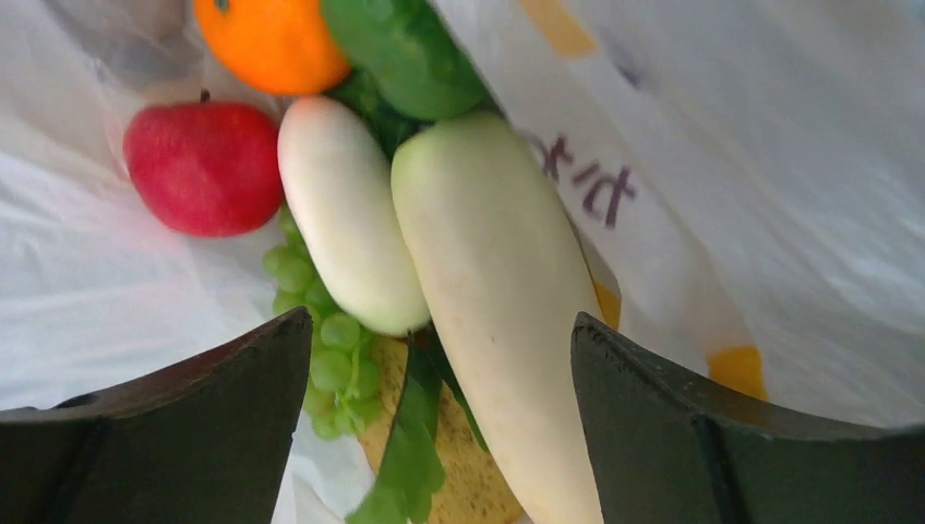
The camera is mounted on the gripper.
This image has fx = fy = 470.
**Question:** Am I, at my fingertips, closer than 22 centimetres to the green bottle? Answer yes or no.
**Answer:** yes

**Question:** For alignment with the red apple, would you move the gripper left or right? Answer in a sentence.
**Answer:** Measured against the claw, the red apple lies left.

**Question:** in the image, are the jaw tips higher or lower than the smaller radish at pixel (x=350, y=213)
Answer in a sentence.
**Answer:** In the image, the jaw tips appear lower than the smaller radish at pixel (x=350, y=213).

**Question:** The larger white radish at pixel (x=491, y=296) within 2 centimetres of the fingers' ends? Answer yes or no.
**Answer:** no

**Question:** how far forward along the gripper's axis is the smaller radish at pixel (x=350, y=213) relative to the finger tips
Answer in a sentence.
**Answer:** The axial distance from the jaws to the smaller radish at pixel (x=350, y=213) is 7.4 centimetres.

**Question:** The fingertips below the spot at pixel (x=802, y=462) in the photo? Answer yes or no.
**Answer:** No.

